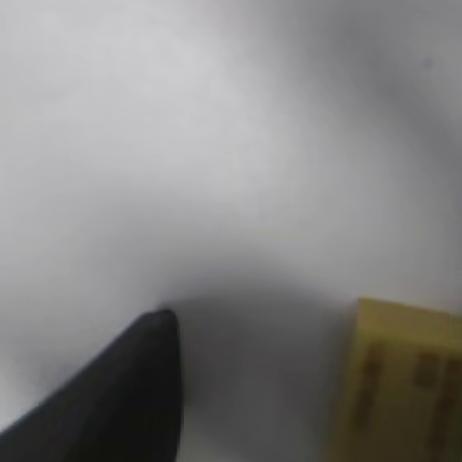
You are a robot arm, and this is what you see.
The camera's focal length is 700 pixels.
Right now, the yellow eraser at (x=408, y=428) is 15 mm from the gripper tips.
